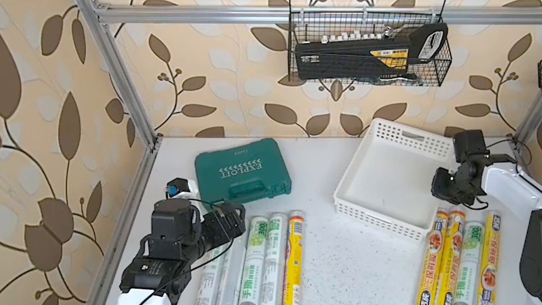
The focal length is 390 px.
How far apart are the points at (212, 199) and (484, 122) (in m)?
0.854
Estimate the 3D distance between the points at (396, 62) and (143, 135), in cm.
82.0
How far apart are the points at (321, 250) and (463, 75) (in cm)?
61.8
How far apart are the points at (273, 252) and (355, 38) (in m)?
0.522
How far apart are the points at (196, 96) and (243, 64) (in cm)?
18.5
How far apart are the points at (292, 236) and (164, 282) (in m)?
0.456
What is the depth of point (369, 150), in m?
1.202
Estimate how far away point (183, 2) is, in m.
0.935
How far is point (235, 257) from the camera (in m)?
0.935
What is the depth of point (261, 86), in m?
1.117
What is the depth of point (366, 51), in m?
0.825
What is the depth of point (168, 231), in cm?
58.8
